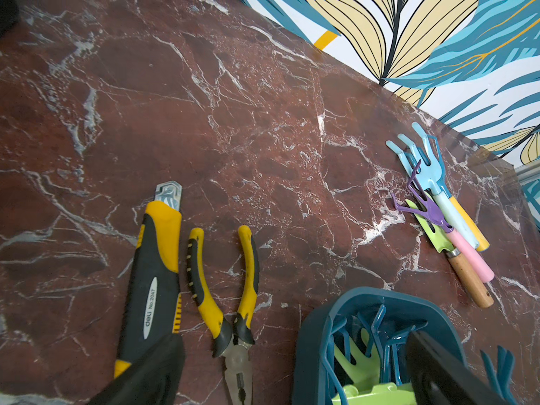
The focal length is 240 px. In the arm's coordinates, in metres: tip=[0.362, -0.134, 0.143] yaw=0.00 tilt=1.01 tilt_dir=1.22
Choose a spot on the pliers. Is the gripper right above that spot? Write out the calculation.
Pliers: pixel (232, 339)
Spot straight below the gripper: (223, 336)
Gap right in the picture ≈ 0.008 m
Gap up in the picture ≈ -0.002 m
Picture right, in the arm's axes = (cos(yaw), sin(yaw)) = (cos(0.00), sin(0.00)) = (1.000, 0.000)
Picture up, in the arm's axes = (-sin(yaw), cos(yaw)) = (0.000, 1.000)
Move = gap right * picture right + gap up * picture up = 0.008 * (1.000, 0.000) + (-0.002) * (0.000, 1.000) = (0.008, -0.002) m
Target = tip + move = (0.362, -0.134) + (0.008, -0.002) = (0.370, -0.136) m
Distance to move = sqrt(0.008^2 + (-0.002)^2) = 0.008 m
Lined up (within 0.02 m)? 0.008 < 0.02, so yes
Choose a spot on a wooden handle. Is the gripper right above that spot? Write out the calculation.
Wooden handle: pixel (470, 280)
Spot straight below the gripper: (223, 336)
Gap right in the picture ≈ 0.359 m
Gap up in the picture ≈ 0.067 m
Picture right, in the arm's axes = (cos(yaw), sin(yaw)) = (cos(0.00), sin(0.00)) = (1.000, 0.000)
Picture up, in the arm's axes = (-sin(yaw), cos(yaw)) = (0.000, 1.000)
Move = gap right * picture right + gap up * picture up = 0.359 * (1.000, 0.000) + 0.067 * (0.000, 1.000) = (0.359, 0.067) m
Target = tip + move = (0.362, -0.134) + (0.359, 0.067) = (0.721, -0.067) m
Distance to move = sqrt(0.359^2 + 0.067^2) = 0.365 m
Lined up (within 0.02 m)? 0.365 >= 0.02, so no
